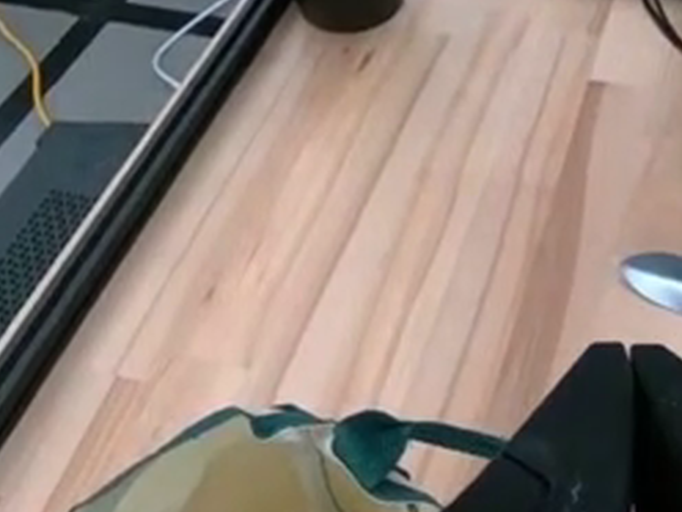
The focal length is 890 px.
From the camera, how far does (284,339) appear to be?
21.21 inches

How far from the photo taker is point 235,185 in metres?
0.62

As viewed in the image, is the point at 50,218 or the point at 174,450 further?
the point at 50,218

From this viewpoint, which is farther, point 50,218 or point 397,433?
point 50,218

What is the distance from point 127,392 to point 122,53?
5.530 ft

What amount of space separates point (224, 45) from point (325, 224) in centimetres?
18.5

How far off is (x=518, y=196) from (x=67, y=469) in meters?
0.30

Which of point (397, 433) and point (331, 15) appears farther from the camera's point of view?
point (331, 15)

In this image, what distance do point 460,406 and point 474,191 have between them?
155 mm

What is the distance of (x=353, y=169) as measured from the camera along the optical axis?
61.0 cm

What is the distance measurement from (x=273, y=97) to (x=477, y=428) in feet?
0.99

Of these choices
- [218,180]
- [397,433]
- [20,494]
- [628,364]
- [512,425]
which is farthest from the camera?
[218,180]

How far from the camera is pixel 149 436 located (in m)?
0.52

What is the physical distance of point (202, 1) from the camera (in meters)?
2.17

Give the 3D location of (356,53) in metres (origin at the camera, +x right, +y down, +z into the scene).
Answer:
(0.013, -0.152, 0.682)

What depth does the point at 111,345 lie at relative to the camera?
1.835 ft

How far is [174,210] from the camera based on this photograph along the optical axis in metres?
0.62

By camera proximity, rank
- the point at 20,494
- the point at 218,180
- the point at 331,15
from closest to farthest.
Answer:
the point at 20,494 → the point at 218,180 → the point at 331,15

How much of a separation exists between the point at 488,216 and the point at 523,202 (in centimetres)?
2.5

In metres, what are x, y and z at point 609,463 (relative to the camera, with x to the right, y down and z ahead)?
(0.022, 0.017, 0.071)

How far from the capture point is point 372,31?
69.5 centimetres

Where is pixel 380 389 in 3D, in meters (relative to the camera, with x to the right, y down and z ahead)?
(0.024, 0.074, 0.507)

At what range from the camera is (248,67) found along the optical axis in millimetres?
689
